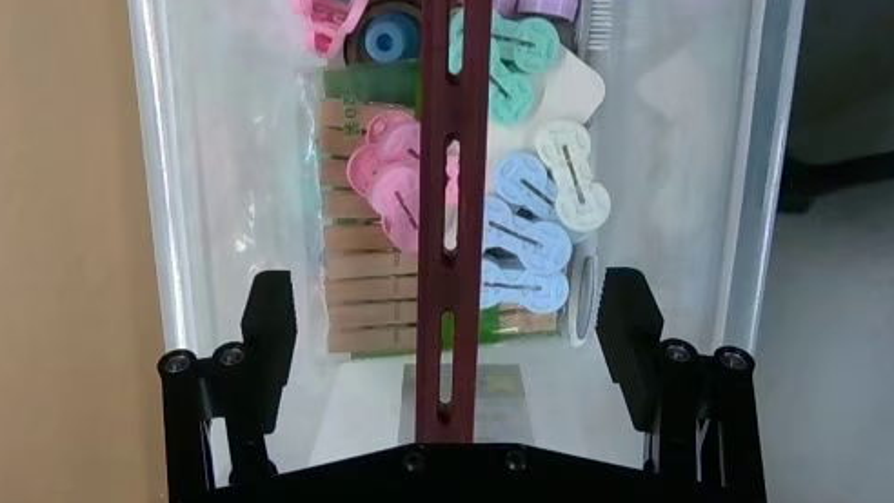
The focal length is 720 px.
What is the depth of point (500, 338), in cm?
38.6
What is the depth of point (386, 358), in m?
0.385
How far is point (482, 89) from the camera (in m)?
0.189
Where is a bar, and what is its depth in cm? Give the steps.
Location: (456, 129)
Opposite edges: (418, 119), (486, 120)
Apparent span = sqrt((486 - 418)^2 + (120 - 119)^2) = 68 px
Physical span: about 1.8 cm
Depth = focal length * physical span / apparent span = 720 * 1.8 / 68 = 19.1 cm
